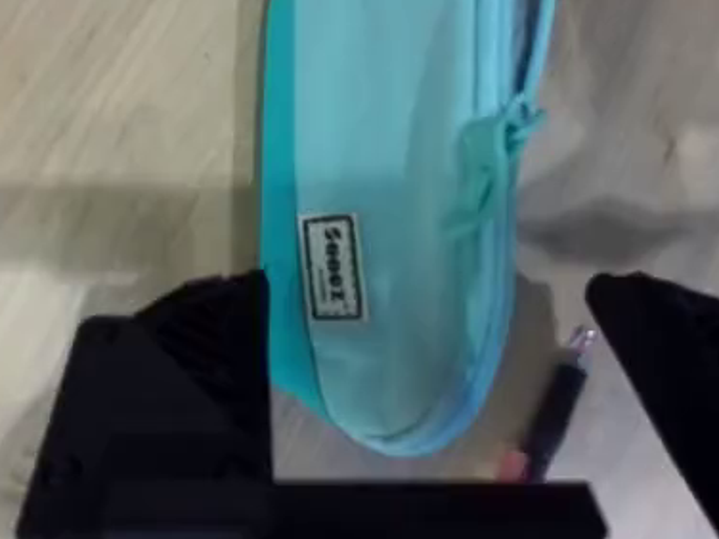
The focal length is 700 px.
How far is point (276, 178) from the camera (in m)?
0.24
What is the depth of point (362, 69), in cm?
20.3
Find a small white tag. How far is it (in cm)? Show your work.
Position in the image: (337, 301)
Opposite edges: (327, 214), (338, 321)
Apparent size = sqrt((338 - 327)^2 + (321 - 214)^2) = 108 px
Actual size ≈ 3.4 cm
Distance = focal length * actual size / apparent size = 700 * 3.4 / 108 = 22.0 cm
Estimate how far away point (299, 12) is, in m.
0.23
